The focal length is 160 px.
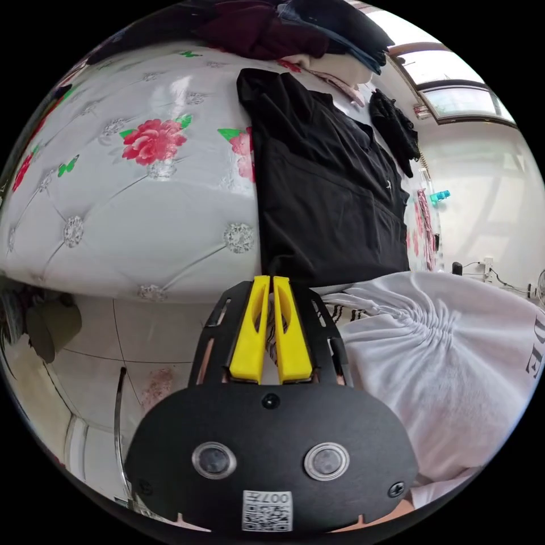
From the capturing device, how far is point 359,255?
1.104 feet

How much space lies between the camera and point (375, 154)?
1.277 ft

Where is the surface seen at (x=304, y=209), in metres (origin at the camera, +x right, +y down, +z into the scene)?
(0.051, -0.119, 0.259)

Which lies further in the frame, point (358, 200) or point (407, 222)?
point (407, 222)

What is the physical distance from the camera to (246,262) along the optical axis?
22.1cm

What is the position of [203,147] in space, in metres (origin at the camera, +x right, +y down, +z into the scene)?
(-0.105, -0.193, 0.175)

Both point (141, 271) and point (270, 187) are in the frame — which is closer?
point (141, 271)

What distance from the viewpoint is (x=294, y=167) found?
0.799 feet

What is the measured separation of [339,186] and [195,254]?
31.9 cm

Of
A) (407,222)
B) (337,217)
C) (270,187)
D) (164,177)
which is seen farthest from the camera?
(407,222)

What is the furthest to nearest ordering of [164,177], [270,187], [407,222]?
1. [407,222]
2. [270,187]
3. [164,177]

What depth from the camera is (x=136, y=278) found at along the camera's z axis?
0.519ft

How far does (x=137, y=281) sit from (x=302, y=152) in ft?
1.13

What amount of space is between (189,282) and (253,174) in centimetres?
18.7

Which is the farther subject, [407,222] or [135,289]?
[407,222]

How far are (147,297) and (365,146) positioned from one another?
67.6cm

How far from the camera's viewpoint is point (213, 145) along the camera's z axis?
18.2cm

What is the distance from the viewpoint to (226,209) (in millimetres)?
201

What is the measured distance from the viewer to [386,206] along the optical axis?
0.43m

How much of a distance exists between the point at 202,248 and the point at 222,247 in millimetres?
25

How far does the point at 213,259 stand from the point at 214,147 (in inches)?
6.84

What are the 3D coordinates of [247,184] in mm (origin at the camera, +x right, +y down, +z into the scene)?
(-40, -139, 214)

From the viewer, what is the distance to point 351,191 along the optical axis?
32.5 cm
